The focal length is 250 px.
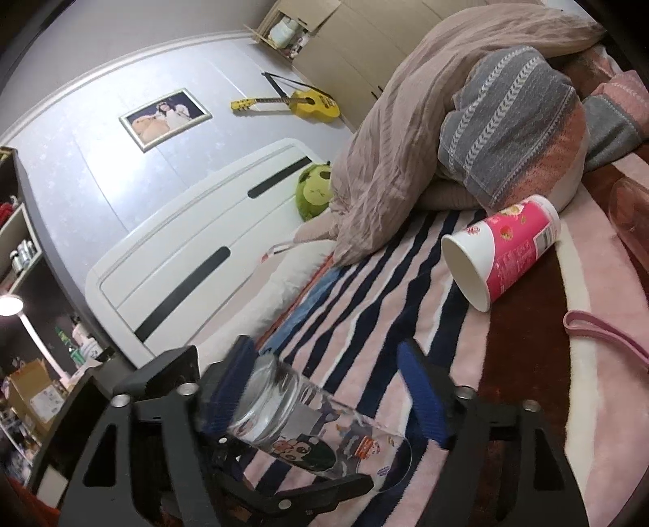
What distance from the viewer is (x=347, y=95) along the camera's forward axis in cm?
173.9

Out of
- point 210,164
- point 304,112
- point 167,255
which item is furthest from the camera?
point 304,112

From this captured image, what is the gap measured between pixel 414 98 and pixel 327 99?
6.121ft

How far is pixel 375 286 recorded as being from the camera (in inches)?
17.24

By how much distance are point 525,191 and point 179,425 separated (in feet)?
1.113

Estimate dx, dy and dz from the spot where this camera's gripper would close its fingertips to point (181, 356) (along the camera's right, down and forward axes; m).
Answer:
(-0.101, 0.019, 0.019)

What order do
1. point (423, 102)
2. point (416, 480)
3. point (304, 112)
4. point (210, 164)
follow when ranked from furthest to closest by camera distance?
point (304, 112)
point (210, 164)
point (423, 102)
point (416, 480)

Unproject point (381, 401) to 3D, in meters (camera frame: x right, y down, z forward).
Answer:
(0.057, 0.124, 0.221)

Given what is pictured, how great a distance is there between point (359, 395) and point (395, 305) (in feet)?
0.446

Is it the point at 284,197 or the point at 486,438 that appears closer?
the point at 486,438

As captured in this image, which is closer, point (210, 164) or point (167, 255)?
point (167, 255)

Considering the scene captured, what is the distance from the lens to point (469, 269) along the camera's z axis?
0.191m

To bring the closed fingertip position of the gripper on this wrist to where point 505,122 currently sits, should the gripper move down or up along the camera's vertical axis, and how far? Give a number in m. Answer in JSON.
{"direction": "up", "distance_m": 0.213}

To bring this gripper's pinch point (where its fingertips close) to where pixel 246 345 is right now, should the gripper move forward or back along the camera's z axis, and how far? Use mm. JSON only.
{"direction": "back", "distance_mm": 28}

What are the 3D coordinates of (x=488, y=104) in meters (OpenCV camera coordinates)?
(0.200, -0.209, 0.199)

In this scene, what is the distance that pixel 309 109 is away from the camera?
5.373ft

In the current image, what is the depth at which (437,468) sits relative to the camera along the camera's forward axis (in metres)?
0.121

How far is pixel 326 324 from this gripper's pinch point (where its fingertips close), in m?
0.309

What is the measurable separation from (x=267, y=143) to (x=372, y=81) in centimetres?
103.9

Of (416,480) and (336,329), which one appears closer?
(416,480)

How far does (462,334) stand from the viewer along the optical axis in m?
0.206

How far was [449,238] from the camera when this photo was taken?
0.200 m

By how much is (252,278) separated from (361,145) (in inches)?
24.50

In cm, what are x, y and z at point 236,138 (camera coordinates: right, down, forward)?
(-54.6, -86.4, 131.6)

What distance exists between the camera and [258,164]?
1233 mm

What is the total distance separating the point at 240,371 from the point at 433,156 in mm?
449

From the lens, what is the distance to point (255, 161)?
1.230 m
